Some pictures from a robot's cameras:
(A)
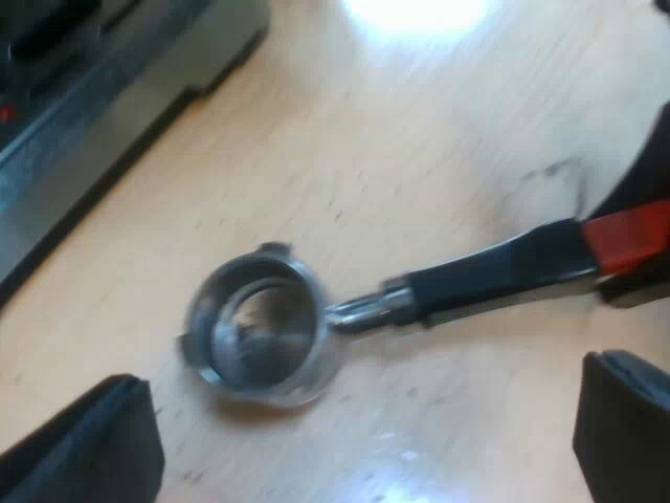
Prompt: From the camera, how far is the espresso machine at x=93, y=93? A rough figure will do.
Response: around 29 centimeters

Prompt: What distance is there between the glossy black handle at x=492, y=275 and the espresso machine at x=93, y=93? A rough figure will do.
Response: around 20 centimeters

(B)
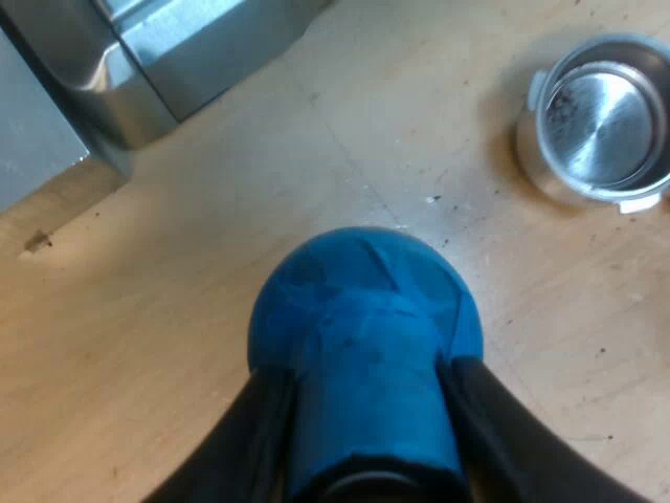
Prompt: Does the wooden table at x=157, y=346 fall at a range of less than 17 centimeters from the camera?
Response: no

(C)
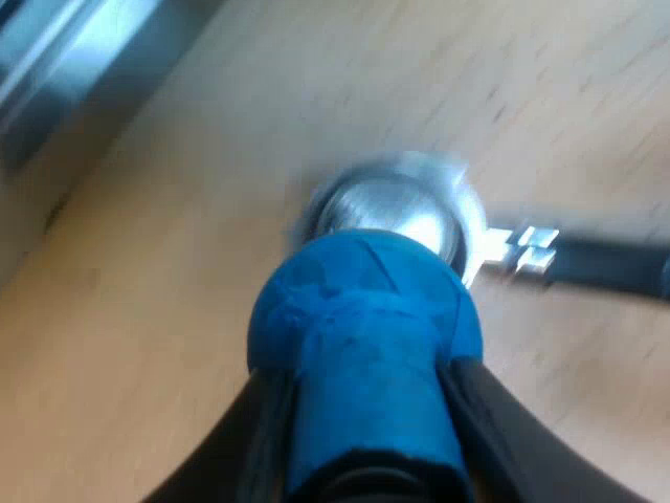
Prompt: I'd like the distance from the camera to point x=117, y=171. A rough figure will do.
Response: around 23 centimeters

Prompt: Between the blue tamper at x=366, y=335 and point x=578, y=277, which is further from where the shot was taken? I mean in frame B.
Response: point x=578, y=277

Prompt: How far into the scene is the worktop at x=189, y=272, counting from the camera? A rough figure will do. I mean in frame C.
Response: around 23 centimeters

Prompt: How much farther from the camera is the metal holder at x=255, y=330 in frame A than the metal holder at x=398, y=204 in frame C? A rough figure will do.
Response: 7 centimeters

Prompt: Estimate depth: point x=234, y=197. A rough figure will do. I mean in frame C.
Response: around 23 centimeters

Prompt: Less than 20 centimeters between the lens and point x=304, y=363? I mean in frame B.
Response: yes

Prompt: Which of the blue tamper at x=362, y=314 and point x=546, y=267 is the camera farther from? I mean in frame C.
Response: point x=546, y=267

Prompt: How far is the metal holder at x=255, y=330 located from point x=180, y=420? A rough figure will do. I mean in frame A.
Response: around 5 centimeters

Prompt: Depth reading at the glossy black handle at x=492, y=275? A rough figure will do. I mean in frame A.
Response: around 25 centimeters

